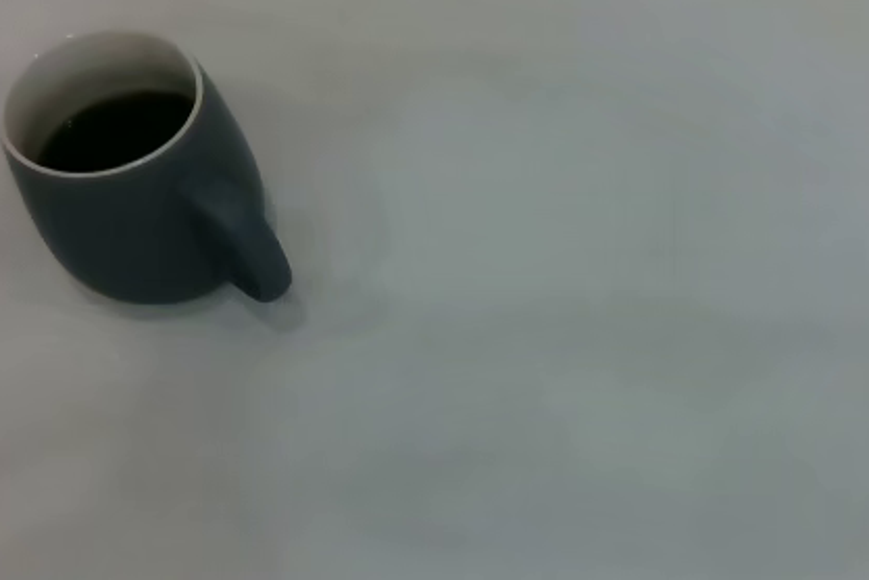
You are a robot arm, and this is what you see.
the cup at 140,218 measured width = 3.7 inches
